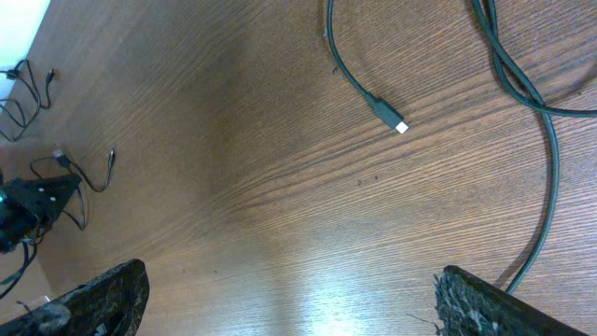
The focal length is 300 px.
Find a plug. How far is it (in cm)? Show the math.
Pixel: (386, 112)
Endpoints: (366, 94), (405, 130)
Apparent span = √((405 - 366)² + (130 - 94)²) = 53 px
Physical span ≈ 4.1 cm
Distance = focal length · physical span / apparent span = 300 · 4.1 / 53 = 23.2 cm
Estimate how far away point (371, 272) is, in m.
0.277
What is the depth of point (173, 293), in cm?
46.4
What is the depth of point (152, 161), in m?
0.413
